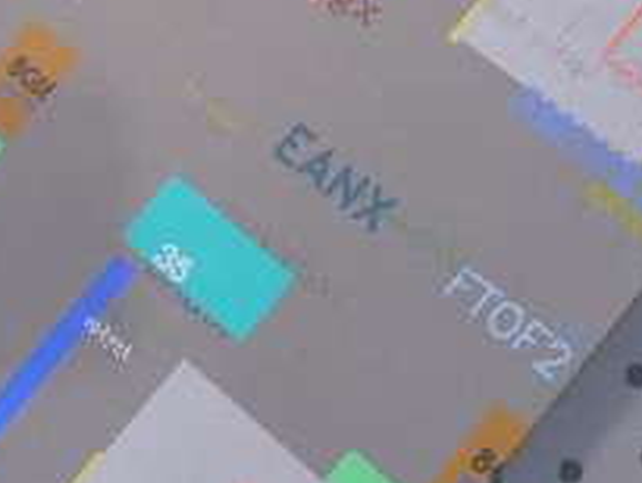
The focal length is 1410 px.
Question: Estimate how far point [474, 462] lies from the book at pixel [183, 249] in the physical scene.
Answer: 0.055 m

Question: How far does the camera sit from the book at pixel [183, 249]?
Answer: 0.220 m

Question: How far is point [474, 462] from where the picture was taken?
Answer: 0.206 m

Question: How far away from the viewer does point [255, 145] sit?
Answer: 0.222 m

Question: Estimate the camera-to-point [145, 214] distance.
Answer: 0.223 m

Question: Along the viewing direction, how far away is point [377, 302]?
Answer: 0.213 m

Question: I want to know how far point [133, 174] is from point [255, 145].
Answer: 0.020 m

